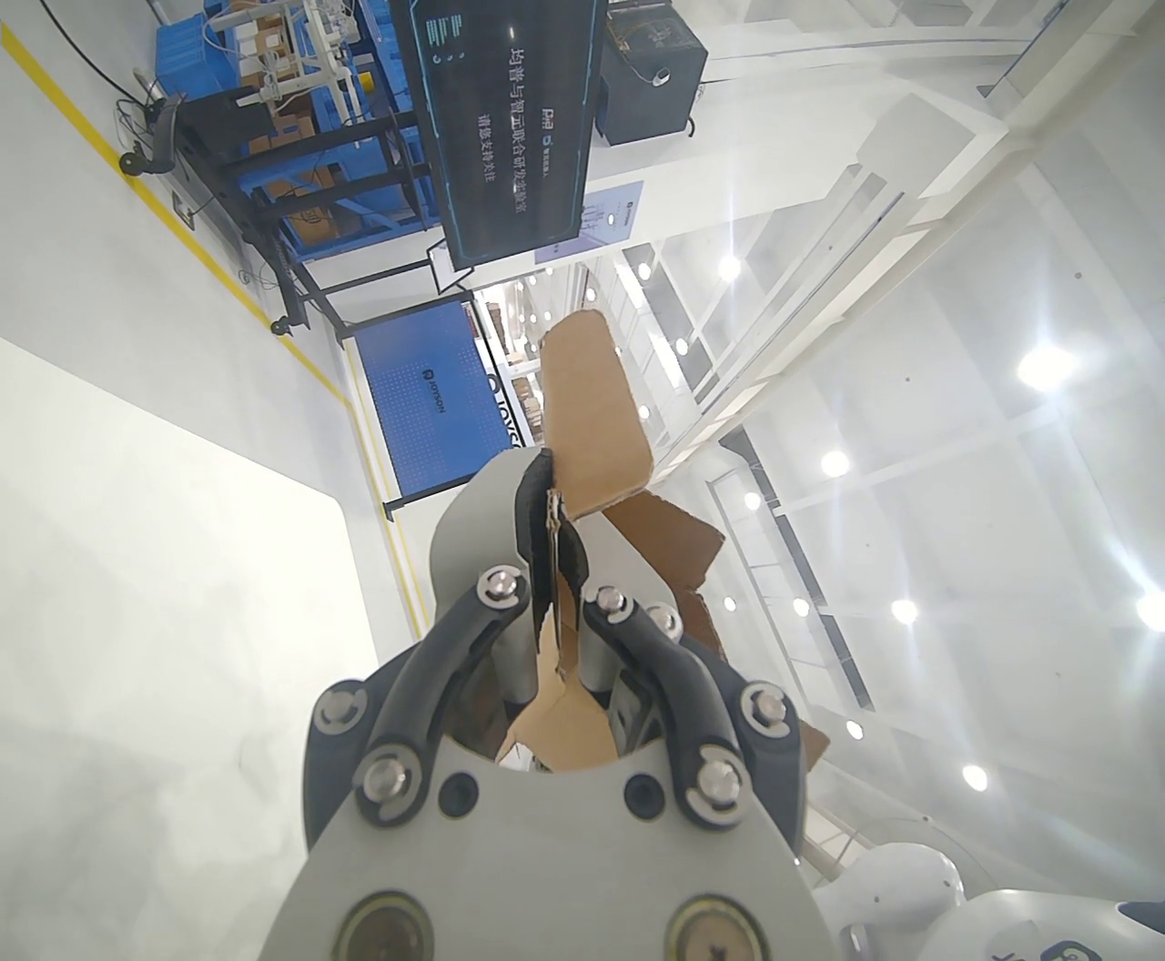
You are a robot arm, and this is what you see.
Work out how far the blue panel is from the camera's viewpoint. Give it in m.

3.27

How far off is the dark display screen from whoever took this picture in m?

1.80

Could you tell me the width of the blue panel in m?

0.85

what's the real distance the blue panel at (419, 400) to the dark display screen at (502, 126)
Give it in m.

1.90

